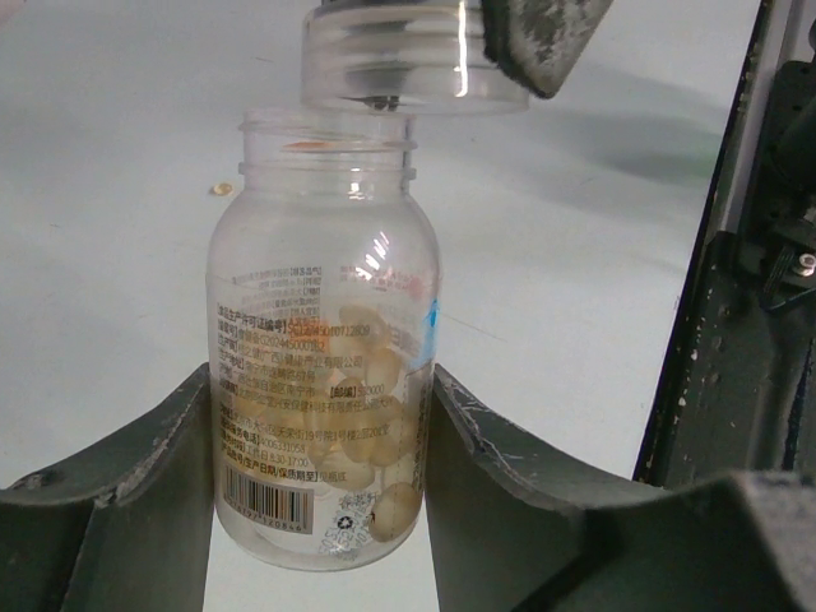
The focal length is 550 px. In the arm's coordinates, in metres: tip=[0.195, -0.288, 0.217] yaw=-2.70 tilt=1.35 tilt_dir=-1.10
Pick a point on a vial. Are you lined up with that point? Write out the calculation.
Vial: at (324, 251)
Spot straight below the gripper: (328, 376)
Offset right in the image ≈ 0.008 m
Offset up in the image ≈ 0.002 m
Image right, in the arm's axes = (cos(yaw), sin(yaw)) = (cos(-2.70), sin(-2.70)) = (-0.904, -0.427)
Image up, in the arm's axes = (-sin(yaw), cos(yaw)) = (0.427, -0.904)
Move = offset right × image right + offset up × image up = 0.008 × (-0.904, -0.427) + 0.002 × (0.427, -0.904) = (-0.006, -0.005) m
Target = tip + move = (0.195, -0.288) + (-0.006, -0.005) = (0.189, -0.293) m
Distance to move = √((-0.006)² + (-0.005)²) = 0.008 m
Lined up (within 0.02 m)? 0.008 < 0.02, so yes
